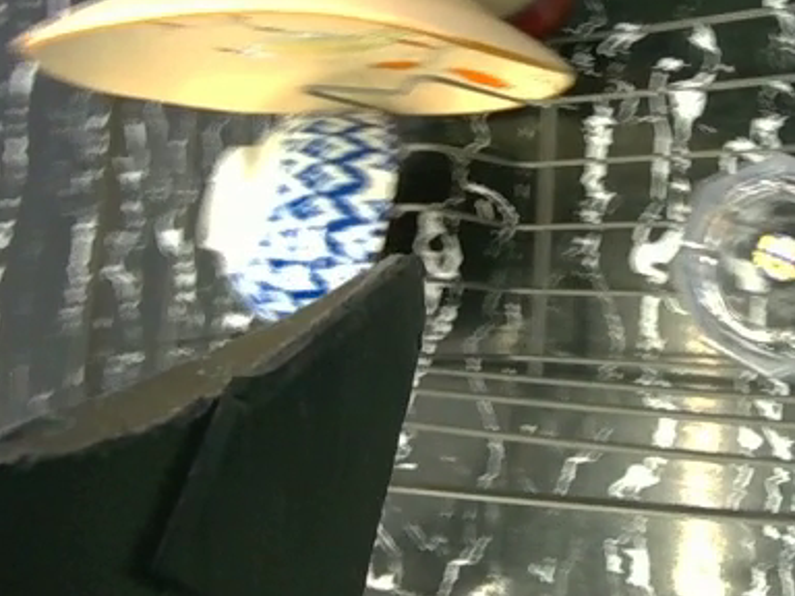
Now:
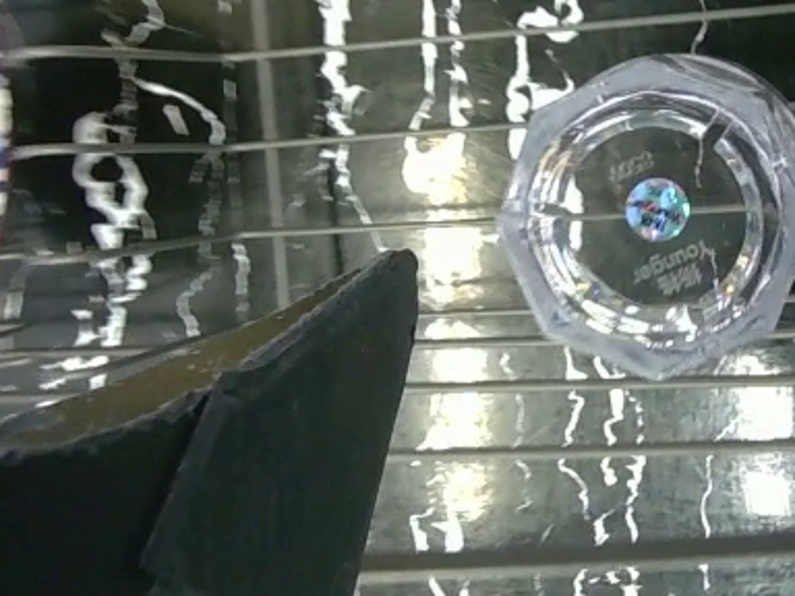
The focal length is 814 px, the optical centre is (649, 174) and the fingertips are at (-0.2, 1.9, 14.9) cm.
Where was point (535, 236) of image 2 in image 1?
[694, 272]
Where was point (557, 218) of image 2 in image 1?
[712, 260]
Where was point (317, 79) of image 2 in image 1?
[581, 185]
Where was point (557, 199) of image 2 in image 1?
[711, 247]
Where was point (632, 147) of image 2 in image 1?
[766, 213]
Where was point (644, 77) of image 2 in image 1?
[779, 164]
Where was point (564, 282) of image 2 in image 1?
[715, 307]
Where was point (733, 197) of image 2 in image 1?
out of view
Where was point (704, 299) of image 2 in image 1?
out of view
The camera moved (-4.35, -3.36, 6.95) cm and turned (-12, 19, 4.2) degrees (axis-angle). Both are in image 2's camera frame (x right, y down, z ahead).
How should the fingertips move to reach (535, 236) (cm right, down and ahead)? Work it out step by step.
In image 1: (694, 272)
Lens distortion: small
With the camera's turn undone = (694, 272) rotated by (12, -19, -4.2) degrees = (419, 106)
Disparity in y = 106 - 236 = -130 px
Pixels from centre = 106 - 174 = -68 px
Depth = (focal length * move down - pixels from centre * move ahead) / disparity = (814 * (-3.36) - (-68) * 6.95) / (-130) = (-2735.04 - (-472.6)) / (-130) = -2262.44 / (-130) = 17.4 cm
Right of the camera = (x - centre x) * depth / focal length = (535 - 649) * 17.4 / 814 = -2.4 cm
Down from the camera = (y - centre y) * depth / focal length = (236 - 174) * 17.4 / 814 = 1.3 cm
Offset = (right, down, depth) - fingertips = (-2.4, 1.3, 17.4) - (-0.2, 1.9, 14.9) = (-2.2, -0.6, 2.5) cm
Would the fingertips close on that exact spot? no
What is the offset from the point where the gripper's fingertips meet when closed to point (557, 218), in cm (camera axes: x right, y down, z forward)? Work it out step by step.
In image 1: (712, 260)
Lens distortion: small
With the camera's turn undone = (712, 260) rotated by (12, -19, -4.2) degrees = (437, 93)
Disparity in y = 93 - 218 = -125 px
Pixels from centre = 93 - 174 = -81 px
Depth = (focal length * move down - pixels from centre * move ahead) / disparity = (814 * (-3.36) - (-81) * 6.95) / (-125) = (-2735.04 - (-562.95)) / (-125) = -2172.09 / (-125) = 17.4 cm
Right of the camera = (x - centre x) * depth / focal length = (557 - 649) * 17.4 / 814 = -2.0 cm
Down from the camera = (y - centre y) * depth / focal length = (218 - 174) * 17.4 / 814 = 0.9 cm
Offset = (right, down, depth) - fingertips = (-2.0, 0.9, 17.4) - (-0.2, 1.9, 14.9) = (-1.8, -1.0, 2.5) cm
Would the fingertips close on that exact spot? no
